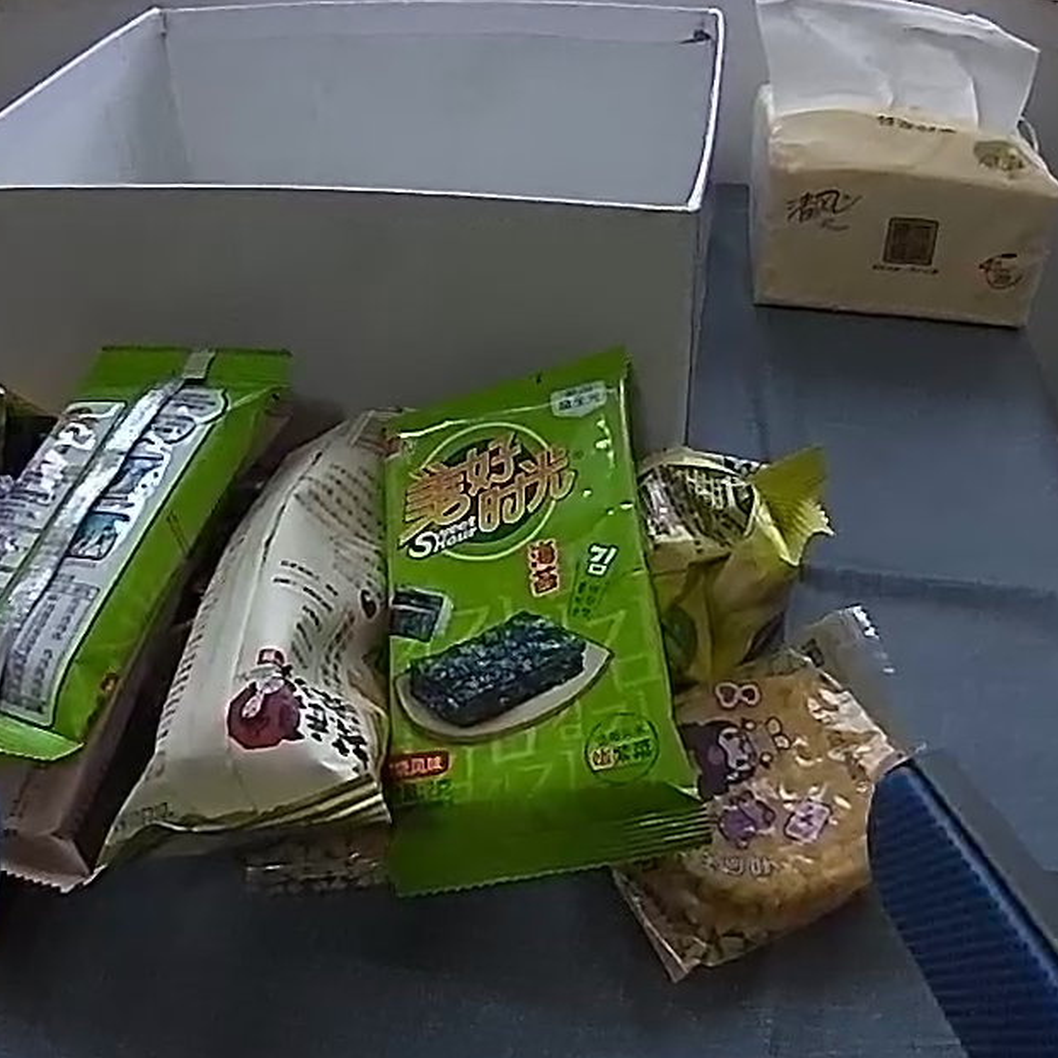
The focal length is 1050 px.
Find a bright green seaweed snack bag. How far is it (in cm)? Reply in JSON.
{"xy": [529, 636], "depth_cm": 26.3}
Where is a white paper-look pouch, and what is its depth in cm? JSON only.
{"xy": [273, 653], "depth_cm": 23.5}
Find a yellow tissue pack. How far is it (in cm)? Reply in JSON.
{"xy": [903, 193], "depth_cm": 39.8}
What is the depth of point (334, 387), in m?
0.37
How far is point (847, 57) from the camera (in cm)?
41.2
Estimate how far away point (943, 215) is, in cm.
39.9
